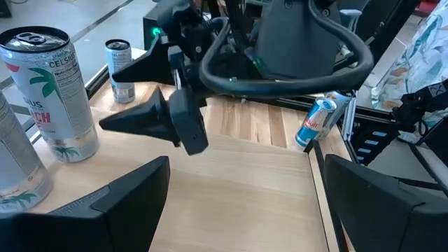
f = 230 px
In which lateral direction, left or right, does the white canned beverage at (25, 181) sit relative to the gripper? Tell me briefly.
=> Easy: left.
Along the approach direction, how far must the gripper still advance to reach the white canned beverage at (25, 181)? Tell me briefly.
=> 9.3 centimeters more.
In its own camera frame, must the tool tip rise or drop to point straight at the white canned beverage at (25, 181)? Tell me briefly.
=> Down, toward the white canned beverage at (25, 181).
